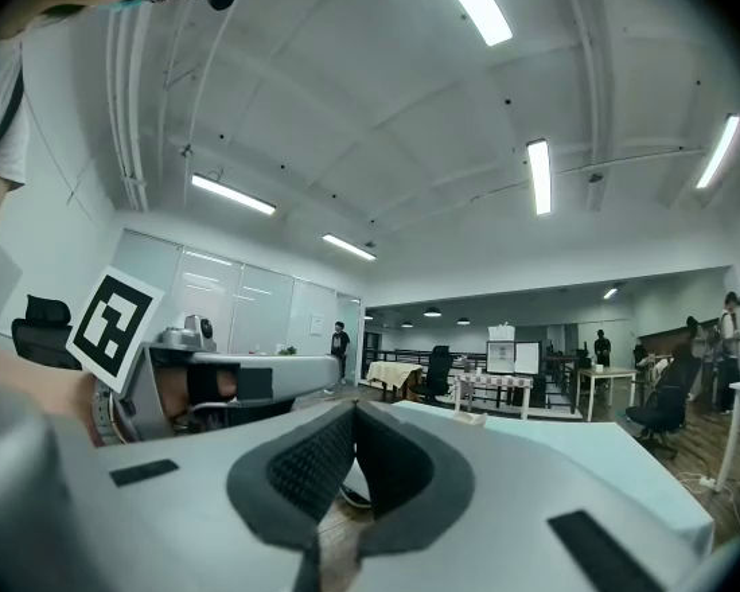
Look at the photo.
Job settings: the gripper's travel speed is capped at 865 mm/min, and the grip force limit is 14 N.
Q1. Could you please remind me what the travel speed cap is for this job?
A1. The travel speed is capped at 865 mm/min.

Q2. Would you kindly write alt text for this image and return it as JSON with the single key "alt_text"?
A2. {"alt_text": "Wide-angle view past dark gripper jaws into a room with tables, chairs and several people in the background."}

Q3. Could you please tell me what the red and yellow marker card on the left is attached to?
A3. The marker card is actually black and white.

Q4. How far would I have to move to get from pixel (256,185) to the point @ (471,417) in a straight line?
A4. 4.13 metres

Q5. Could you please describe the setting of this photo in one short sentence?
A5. It is a large indoor workspace with white walls, tables and office chairs.

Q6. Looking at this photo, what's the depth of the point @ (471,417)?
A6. 0.83 metres

